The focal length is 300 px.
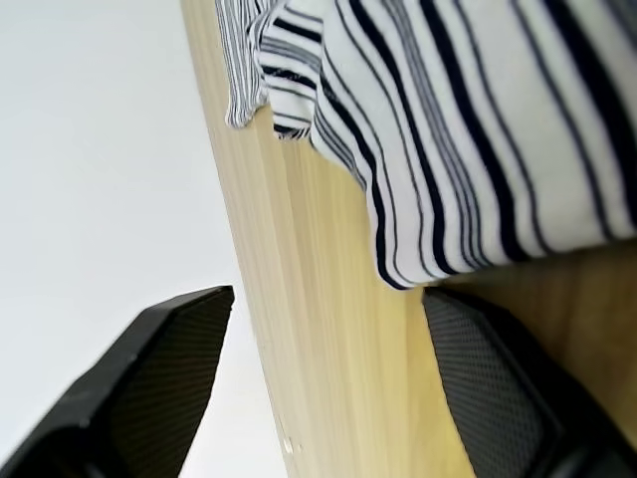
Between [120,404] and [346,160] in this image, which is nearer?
[120,404]

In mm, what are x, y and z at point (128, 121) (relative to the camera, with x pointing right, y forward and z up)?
(-338, 526, 237)

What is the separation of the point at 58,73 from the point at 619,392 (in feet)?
2.337

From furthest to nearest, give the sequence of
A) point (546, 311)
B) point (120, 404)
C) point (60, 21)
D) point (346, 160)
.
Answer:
point (60, 21) → point (346, 160) → point (546, 311) → point (120, 404)

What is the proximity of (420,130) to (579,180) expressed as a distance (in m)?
0.036

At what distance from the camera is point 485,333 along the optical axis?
0.066 metres

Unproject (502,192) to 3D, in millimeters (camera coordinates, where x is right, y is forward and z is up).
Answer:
(38, 65, 14)

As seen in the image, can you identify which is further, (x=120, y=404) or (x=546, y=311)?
(x=546, y=311)

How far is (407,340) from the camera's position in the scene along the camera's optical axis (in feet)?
0.424

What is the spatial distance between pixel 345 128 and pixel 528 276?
6.8 centimetres

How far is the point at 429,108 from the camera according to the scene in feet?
0.239

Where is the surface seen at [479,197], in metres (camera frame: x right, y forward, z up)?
(0.036, 0.069, 0.014)

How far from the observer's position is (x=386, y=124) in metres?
0.085

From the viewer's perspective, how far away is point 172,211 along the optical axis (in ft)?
1.908

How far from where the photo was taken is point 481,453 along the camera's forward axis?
0.222ft

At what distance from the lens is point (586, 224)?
0.055 metres

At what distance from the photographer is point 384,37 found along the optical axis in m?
0.077

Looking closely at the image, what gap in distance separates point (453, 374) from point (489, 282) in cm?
2.7

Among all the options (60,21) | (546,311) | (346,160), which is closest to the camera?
(546,311)

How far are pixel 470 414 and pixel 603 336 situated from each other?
0.112ft

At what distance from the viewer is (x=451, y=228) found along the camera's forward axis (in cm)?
7.7

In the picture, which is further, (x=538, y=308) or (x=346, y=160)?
(x=346, y=160)

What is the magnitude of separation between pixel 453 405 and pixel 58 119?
0.670 m
